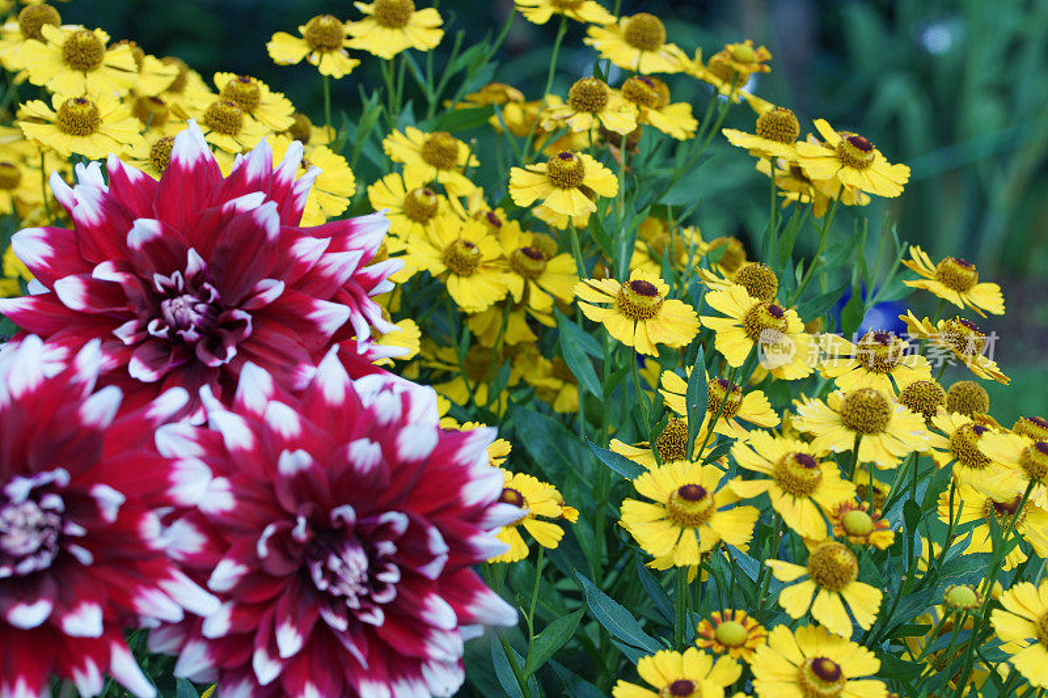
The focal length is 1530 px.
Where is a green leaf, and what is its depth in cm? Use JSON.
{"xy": [616, 618], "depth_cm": 57.8}
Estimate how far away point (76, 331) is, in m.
0.51
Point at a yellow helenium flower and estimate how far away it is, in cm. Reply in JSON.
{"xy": [685, 514], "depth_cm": 55.6}
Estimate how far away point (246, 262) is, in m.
0.51
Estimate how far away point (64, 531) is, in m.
0.45
